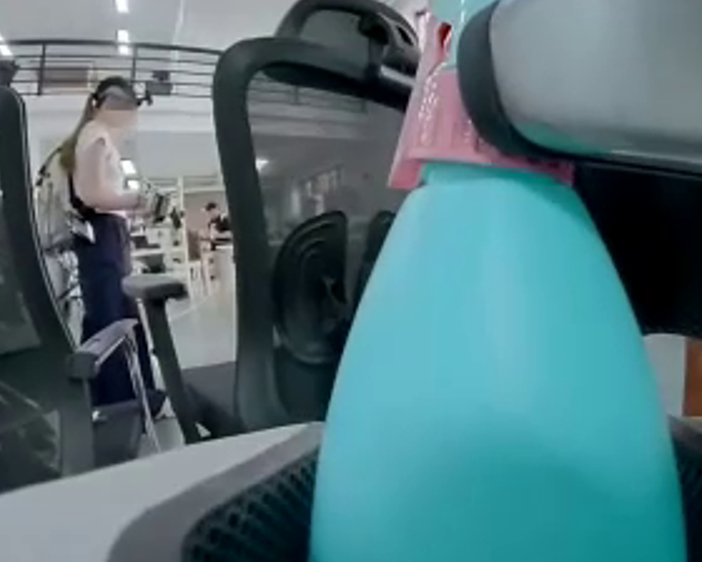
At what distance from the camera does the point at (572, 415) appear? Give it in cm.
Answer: Approx. 6.1 cm.
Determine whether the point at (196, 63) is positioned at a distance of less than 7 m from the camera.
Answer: Yes.
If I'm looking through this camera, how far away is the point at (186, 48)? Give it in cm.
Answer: Approx. 484.7 cm.
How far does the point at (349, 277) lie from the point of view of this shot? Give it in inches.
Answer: Approx. 27.2 in.
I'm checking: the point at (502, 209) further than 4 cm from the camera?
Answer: Yes.
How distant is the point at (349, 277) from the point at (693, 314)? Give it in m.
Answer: Approx. 0.611 m.
